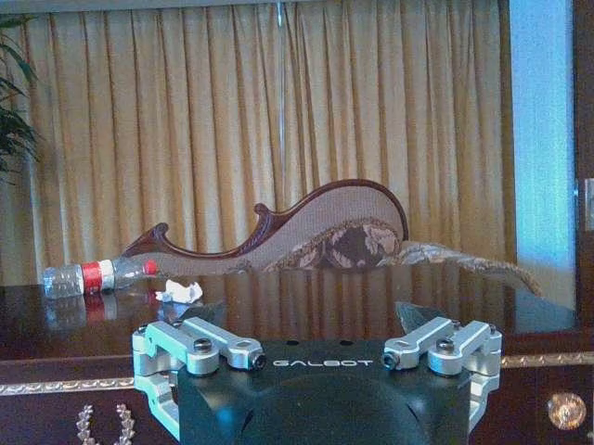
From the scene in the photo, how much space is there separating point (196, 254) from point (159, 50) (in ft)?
4.885

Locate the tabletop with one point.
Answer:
(390, 298)

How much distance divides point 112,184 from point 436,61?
95.97 inches

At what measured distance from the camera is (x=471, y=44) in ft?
8.392

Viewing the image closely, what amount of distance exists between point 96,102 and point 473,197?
274.5 centimetres

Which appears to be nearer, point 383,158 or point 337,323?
point 337,323

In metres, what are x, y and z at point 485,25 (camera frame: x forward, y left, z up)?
(2.556, -1.368, 1.419)

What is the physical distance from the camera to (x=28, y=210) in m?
2.504

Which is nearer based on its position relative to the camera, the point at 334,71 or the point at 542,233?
the point at 542,233

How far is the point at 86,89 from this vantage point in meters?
2.479

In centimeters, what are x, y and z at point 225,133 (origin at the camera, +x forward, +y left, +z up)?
(251.6, 47.2, 63.2)

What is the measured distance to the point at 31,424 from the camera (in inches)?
16.70

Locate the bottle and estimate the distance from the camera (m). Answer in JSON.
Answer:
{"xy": [93, 276], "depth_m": 0.710}

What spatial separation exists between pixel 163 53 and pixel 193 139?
2.049 ft

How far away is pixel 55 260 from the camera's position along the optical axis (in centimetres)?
250.3

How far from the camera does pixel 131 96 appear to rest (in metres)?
2.491

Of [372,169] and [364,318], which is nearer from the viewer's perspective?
[364,318]

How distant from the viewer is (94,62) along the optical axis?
247.0cm

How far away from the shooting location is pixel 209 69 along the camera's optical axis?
249.0 centimetres
